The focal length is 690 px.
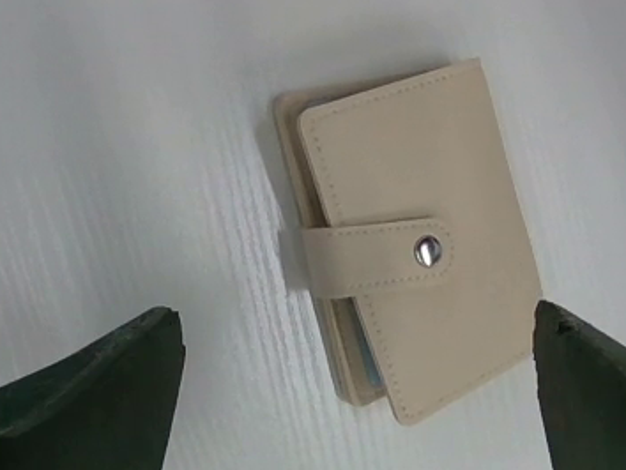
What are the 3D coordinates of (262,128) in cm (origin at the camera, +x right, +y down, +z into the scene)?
(-1.5, -3.3, 21.6)

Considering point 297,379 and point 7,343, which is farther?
point 297,379

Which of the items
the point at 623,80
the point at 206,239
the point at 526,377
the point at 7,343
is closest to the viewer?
the point at 7,343

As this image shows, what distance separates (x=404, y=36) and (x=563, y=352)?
0.477ft

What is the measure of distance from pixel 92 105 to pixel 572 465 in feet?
0.50

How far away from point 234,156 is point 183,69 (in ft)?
0.10

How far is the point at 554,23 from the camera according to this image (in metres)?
0.27

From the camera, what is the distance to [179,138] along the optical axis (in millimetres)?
206

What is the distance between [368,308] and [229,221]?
0.05 m

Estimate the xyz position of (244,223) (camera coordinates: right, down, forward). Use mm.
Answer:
(-21, -4, 214)

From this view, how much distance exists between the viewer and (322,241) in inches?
8.35

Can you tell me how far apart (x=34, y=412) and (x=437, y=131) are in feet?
0.56

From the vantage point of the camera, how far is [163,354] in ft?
0.44

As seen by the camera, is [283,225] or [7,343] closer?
[7,343]

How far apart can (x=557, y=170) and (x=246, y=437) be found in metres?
0.15

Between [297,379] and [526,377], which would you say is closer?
[297,379]

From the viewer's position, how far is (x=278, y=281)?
21.8 cm

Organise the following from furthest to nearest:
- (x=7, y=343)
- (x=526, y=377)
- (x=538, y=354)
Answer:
(x=526, y=377) > (x=7, y=343) > (x=538, y=354)

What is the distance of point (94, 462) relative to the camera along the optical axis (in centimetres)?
10.2

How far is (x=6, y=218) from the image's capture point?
0.19 m

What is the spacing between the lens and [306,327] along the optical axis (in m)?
0.22

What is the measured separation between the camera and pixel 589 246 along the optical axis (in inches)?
10.70

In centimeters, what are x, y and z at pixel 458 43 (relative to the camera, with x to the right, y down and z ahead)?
(5.3, -6.9, 24.7)
